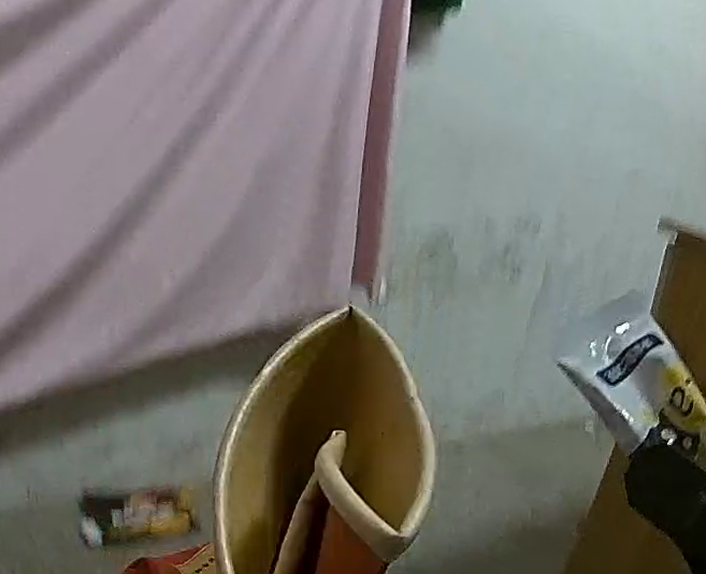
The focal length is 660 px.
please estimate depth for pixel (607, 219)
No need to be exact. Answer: Approximately 1803 mm.
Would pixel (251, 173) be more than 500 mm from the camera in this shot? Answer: Yes.
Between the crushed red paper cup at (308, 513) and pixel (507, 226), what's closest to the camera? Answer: The crushed red paper cup at (308, 513).
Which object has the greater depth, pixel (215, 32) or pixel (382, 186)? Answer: Pixel (382, 186).
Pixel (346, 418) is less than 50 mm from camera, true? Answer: No.
